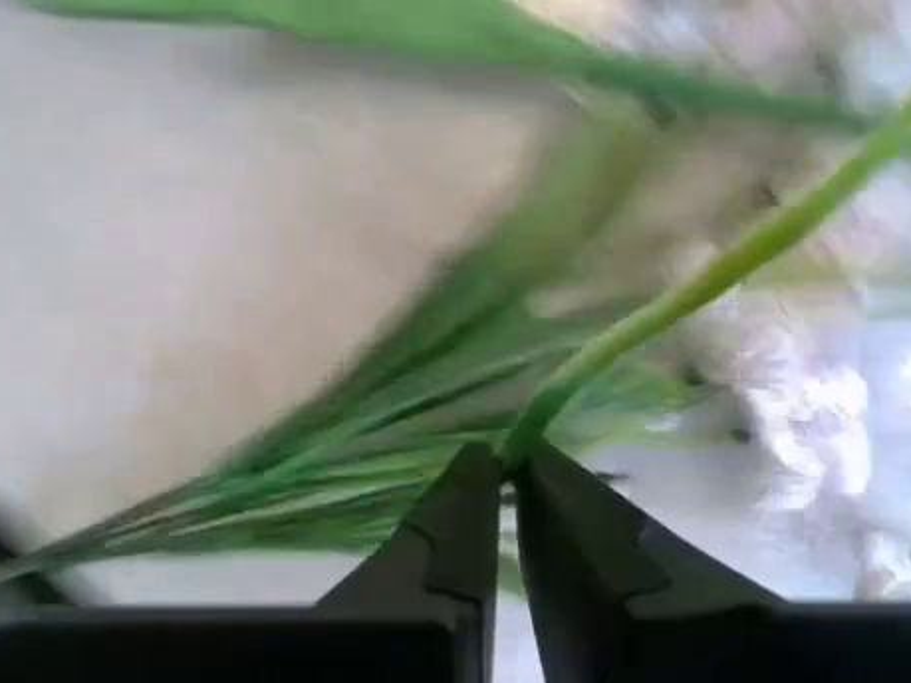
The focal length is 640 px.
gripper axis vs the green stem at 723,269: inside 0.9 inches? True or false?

false

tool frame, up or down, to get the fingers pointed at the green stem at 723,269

up

